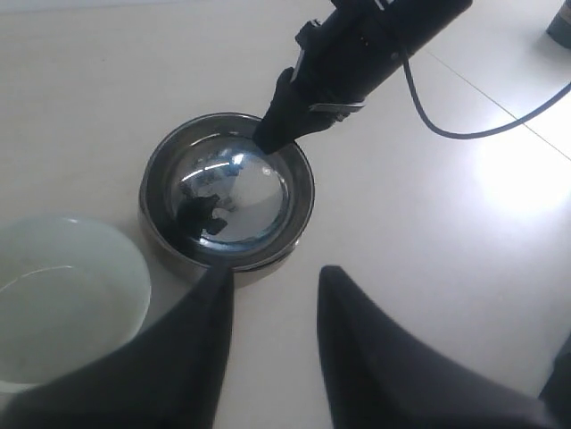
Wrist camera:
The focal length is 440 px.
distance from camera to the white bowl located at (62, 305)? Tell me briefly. 336 millimetres.
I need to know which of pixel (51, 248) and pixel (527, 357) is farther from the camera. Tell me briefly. I think pixel (527, 357).
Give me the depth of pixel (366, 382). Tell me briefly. Roughly 70 millimetres from the viewpoint.
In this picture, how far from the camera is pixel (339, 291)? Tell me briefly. I'd say 99 millimetres.
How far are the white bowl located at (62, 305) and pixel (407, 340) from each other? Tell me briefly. My estimate is 323 millimetres.
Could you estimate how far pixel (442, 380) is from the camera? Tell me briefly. Around 64 millimetres.
